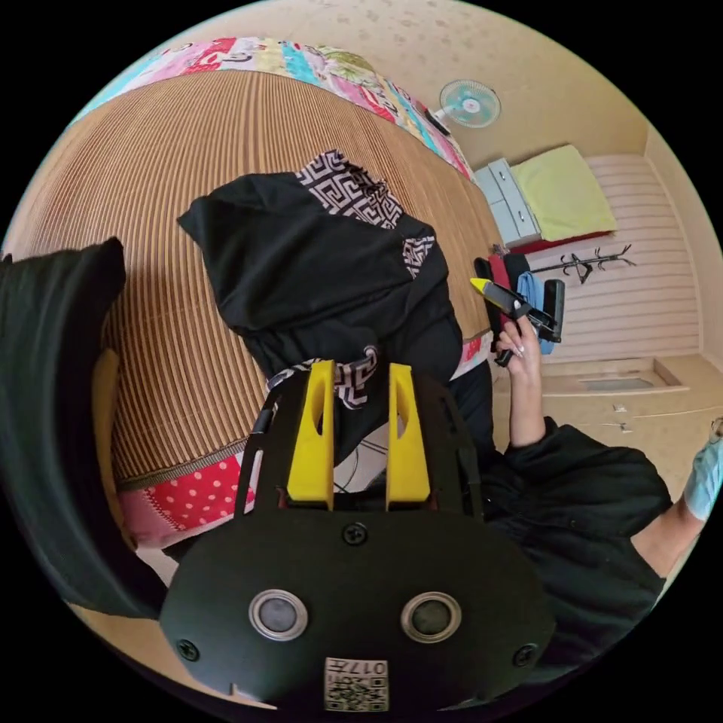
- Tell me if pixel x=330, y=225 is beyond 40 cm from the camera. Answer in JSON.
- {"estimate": false}
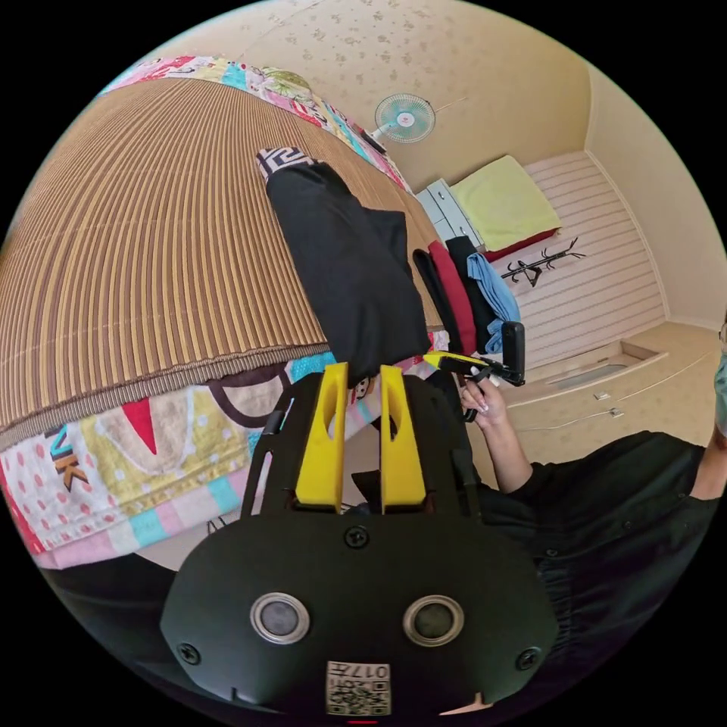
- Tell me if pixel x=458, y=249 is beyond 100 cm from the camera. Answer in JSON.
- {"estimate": false}
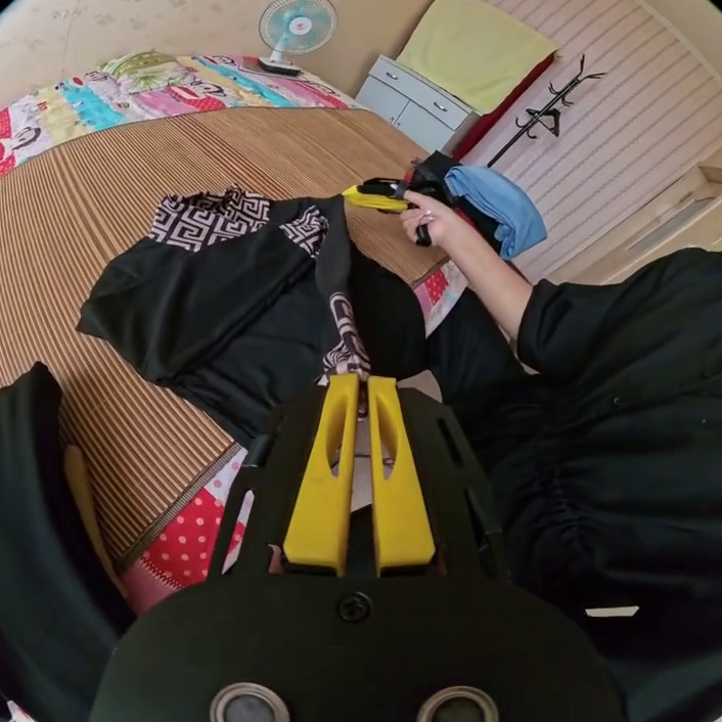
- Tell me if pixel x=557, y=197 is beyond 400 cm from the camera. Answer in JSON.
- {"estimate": false}
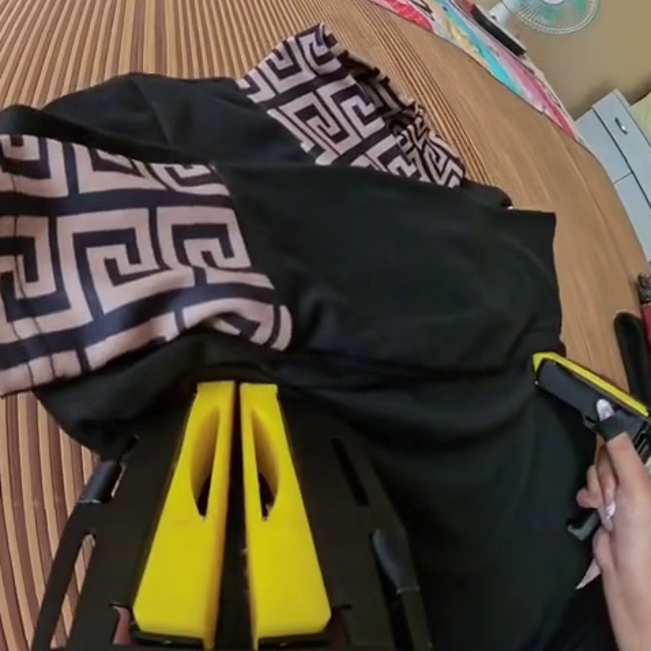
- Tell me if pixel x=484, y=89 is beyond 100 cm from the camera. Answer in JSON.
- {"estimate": false}
